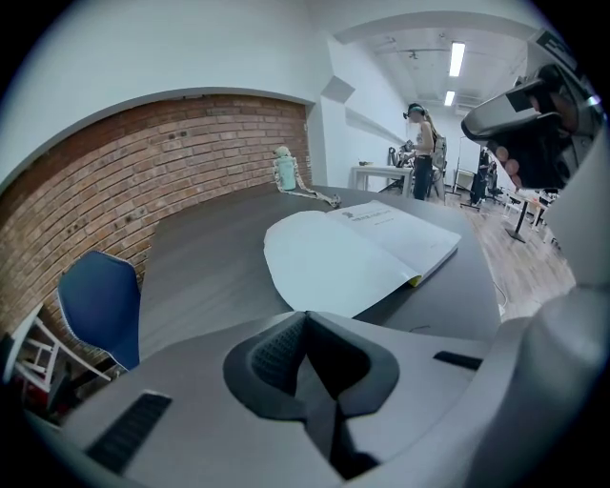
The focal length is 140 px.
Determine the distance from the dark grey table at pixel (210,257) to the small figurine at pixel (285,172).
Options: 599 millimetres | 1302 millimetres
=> 599 millimetres
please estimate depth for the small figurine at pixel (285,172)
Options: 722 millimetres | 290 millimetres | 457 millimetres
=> 722 millimetres
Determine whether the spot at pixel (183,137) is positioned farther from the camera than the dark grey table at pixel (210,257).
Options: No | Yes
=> Yes
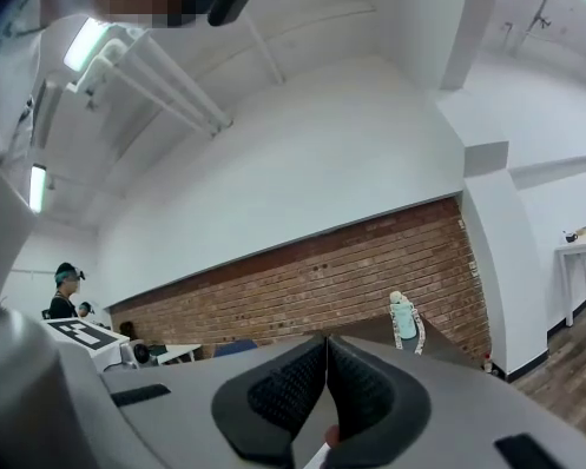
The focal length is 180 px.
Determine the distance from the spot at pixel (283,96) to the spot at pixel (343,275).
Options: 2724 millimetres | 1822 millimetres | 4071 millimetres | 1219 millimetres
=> 1822 millimetres
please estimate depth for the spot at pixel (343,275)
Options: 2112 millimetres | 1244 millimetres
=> 1244 millimetres
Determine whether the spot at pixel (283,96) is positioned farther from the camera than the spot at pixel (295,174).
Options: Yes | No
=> Yes
